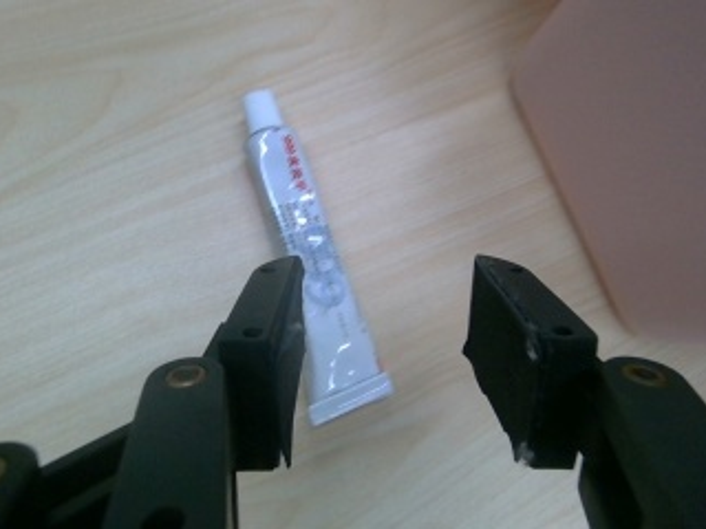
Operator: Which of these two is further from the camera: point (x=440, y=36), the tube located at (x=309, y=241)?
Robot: Point (x=440, y=36)
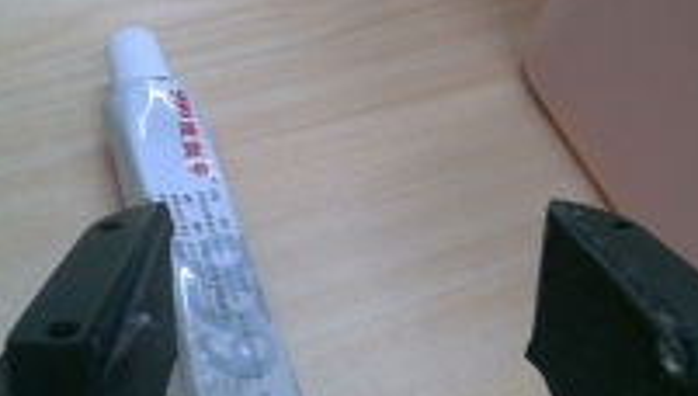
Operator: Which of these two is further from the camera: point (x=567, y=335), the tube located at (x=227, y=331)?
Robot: The tube located at (x=227, y=331)
